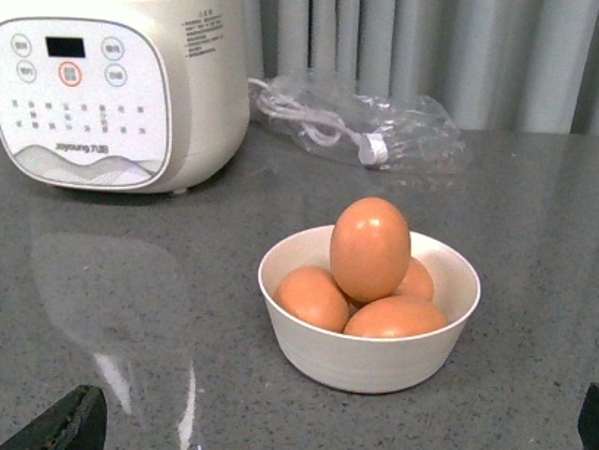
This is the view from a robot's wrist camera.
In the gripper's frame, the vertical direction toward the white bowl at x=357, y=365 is down.
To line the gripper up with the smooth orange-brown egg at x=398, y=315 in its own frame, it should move 0.048 m right and 0.095 m down.
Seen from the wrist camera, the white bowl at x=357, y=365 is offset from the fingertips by 0.026 m right.
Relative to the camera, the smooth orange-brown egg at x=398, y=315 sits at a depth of 0.290 m.
